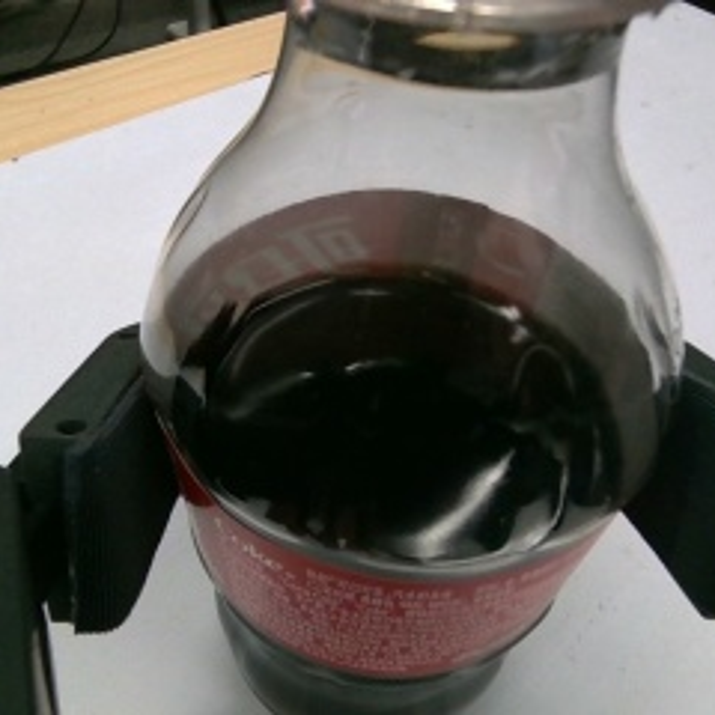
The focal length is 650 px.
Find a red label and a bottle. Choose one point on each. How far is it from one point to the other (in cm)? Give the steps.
Red label: pixel (379, 627), depth ≈ 7.5 cm
Bottle: pixel (409, 326), depth ≈ 6.3 cm
Gap in the image plane ≈ 3.4 cm
Depth gap = 7.5 - 6.3 = 1.2 cm
Straight-line distance = √(gap in the image plane² + depth gap²) = √(3.4² + 1.2²) = 3.6 cm
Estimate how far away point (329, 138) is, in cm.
6.1
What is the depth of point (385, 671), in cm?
8.3
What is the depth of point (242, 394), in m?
0.069
